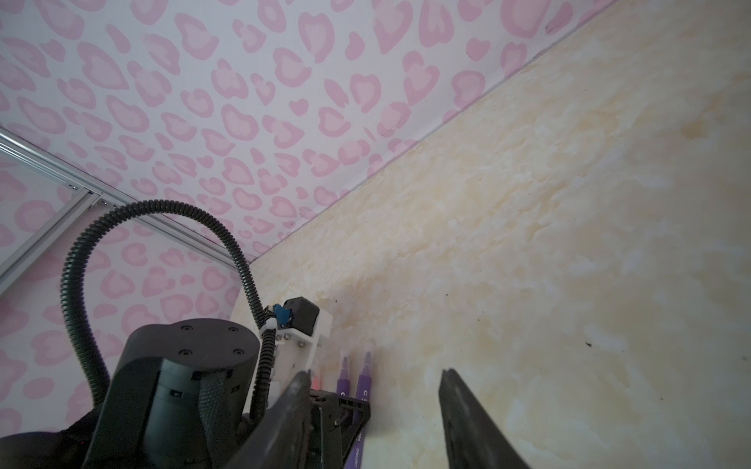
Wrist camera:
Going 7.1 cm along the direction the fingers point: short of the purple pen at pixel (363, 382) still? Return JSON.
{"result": true}

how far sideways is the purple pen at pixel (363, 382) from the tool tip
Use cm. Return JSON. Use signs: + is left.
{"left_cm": 0.9}

